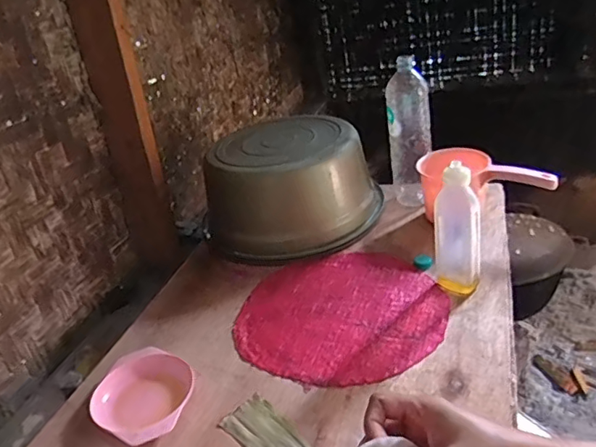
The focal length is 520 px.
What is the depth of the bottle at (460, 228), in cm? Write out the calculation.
Edges: (457, 161), (457, 295)
True span: about 22.1 cm
Span in the image = 295 - 161 = 134 px
Depth = focal length * true span / span in the image = 520 * 22.1 / 134 = 85.8 cm
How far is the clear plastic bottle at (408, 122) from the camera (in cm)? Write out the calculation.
Edges: (404, 55), (413, 206)
True span: about 32.2 cm
Span in the image = sqrt((413 - 404)^2 + (206 - 55)^2) = 151 px
Depth = focal length * true span / span in the image = 520 * 32.2 / 151 = 110.9 cm
